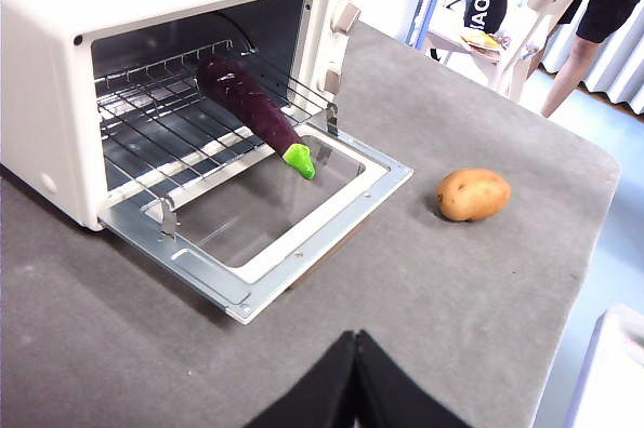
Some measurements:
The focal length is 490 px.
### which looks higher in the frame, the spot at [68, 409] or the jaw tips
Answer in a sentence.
The jaw tips are higher in the frame.

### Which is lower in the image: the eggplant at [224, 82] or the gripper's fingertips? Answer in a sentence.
The gripper's fingertips are lower in the image.

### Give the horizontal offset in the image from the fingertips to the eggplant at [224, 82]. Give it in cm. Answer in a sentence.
The lateral move that lines the hand up with the eggplant at [224, 82] is 12.5 cm to the left.

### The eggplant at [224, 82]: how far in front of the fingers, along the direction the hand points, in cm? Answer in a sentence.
Projected onto the approach axis, the distance from the fingertips to the eggplant at [224, 82] comes to 38.9 cm.

